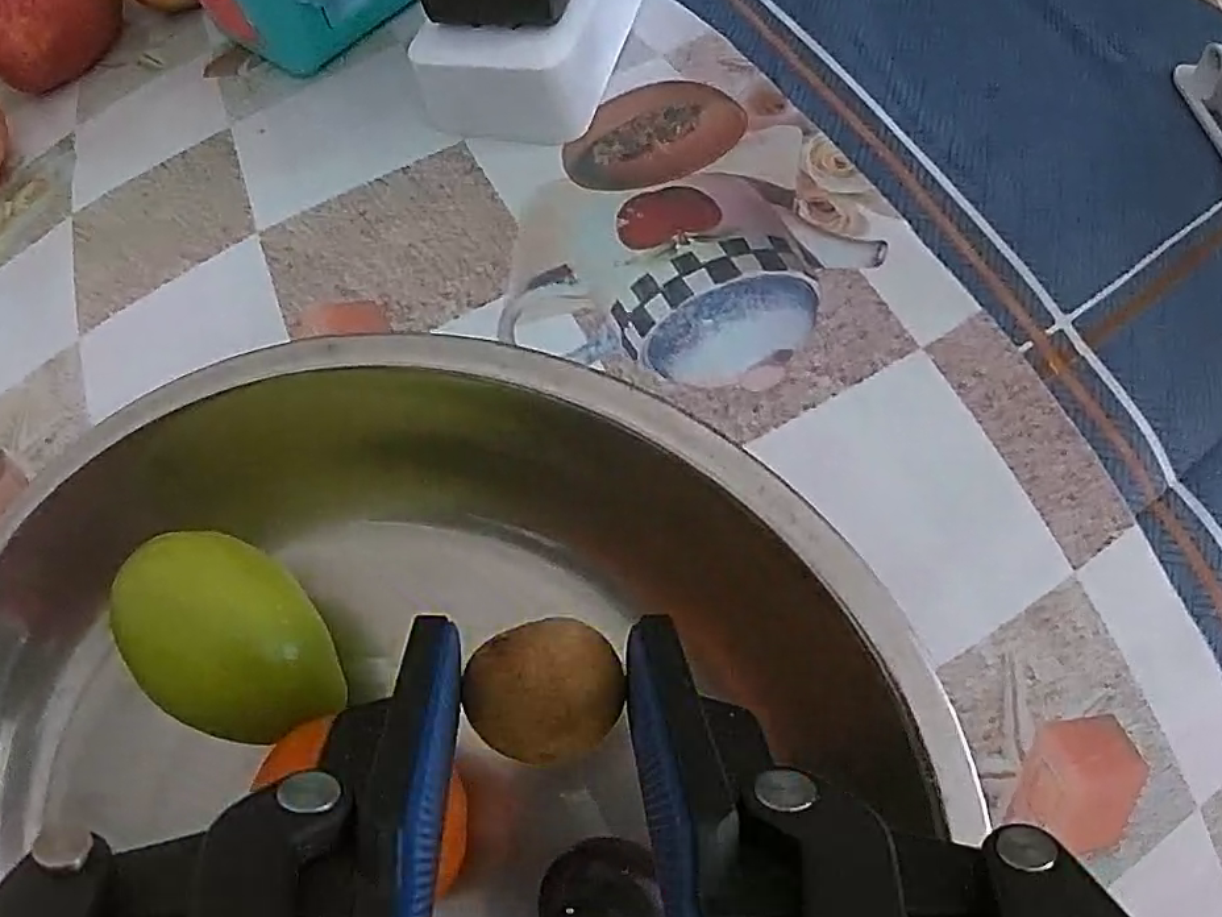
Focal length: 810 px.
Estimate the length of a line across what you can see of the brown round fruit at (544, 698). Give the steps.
Real span ≈ 2.3 cm
Edge pixels: (529, 620), (558, 763)
Span in pixels = √((558 − 529)² + (763 − 620)²) = 146 px
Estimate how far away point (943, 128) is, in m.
0.196
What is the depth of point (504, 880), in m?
0.142
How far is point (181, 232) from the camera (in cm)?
23.3
